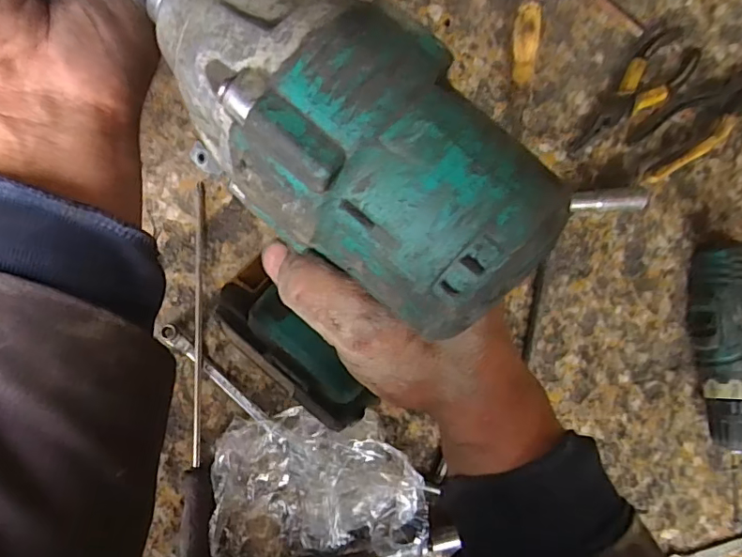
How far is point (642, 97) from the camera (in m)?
0.494
